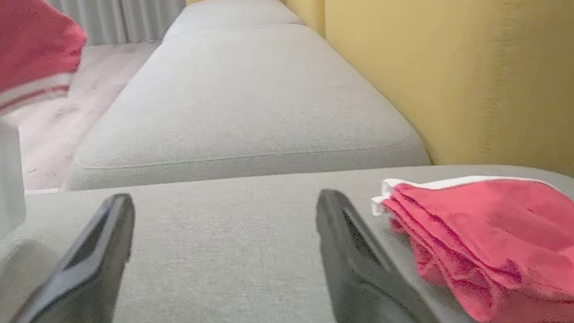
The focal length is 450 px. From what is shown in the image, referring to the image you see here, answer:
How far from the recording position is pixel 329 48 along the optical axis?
1.19 meters

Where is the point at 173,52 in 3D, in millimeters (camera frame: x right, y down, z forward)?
(-313, -303, 1230)

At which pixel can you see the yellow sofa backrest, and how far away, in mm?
(532, 4), 557 mm

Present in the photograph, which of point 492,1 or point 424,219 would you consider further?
point 492,1

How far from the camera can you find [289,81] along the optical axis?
0.88m

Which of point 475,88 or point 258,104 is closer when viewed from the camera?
point 475,88

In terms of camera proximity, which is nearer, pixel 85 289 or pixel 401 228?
pixel 85 289

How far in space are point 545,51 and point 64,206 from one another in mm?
573

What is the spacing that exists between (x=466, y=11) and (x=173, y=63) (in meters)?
0.70

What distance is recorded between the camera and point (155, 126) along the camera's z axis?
2.328 ft

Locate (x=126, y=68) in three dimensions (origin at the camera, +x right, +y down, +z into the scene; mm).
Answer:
(-1006, -590, 2750)

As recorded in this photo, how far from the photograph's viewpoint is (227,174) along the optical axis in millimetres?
648

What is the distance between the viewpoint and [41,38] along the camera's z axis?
0.26m

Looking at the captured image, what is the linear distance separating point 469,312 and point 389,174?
25.3 cm

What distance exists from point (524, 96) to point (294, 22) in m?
1.22

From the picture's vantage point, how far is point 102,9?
3534 millimetres

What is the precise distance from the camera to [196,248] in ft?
1.19

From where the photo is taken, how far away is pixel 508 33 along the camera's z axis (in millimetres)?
577
